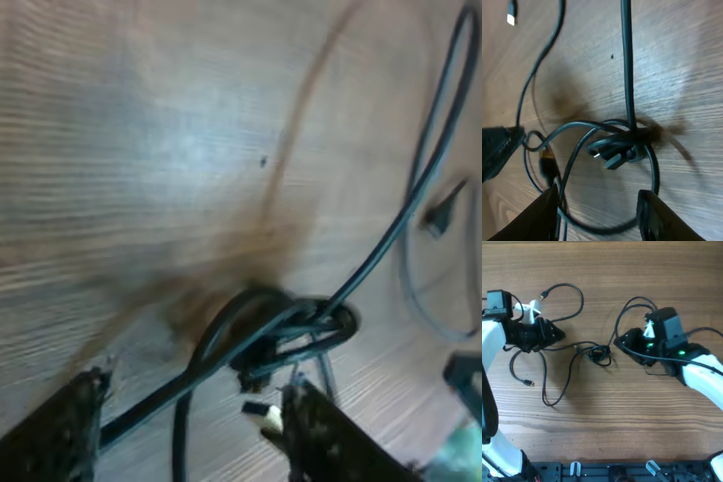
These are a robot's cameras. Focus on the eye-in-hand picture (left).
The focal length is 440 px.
Prompt: So how far away from us is the point at (x=364, y=383) in this picture? [m]
Response: Approximately 0.389 m.

Prompt: What distance separates the point at (x=111, y=221) from the camera? [m]
Response: Maybe 0.147 m.

Prompt: What is the depth value of the point at (x=281, y=55)? [m]
Response: 0.196 m.

Prompt: what is distance of the point at (x=463, y=383) to the camera
[m]
Response: Somewhere near 0.232 m.

Prompt: closer to camera: the point at (x=281, y=284) or the point at (x=206, y=239)?
Response: I'd say the point at (x=206, y=239).

Prompt: is the point at (x=54, y=82) further away than 0.07 m from cam
Response: yes

